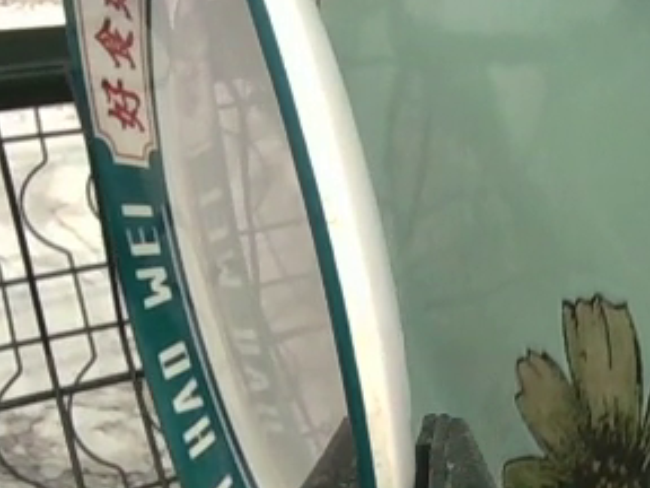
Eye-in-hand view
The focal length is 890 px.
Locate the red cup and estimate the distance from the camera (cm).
I don't see the red cup anywhere in the frame.
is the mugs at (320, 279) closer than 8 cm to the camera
I don't see any mugs in this image.
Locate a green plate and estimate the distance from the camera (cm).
(558, 163), 18.3 cm
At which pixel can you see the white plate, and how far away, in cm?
(206, 184), 23.2 cm
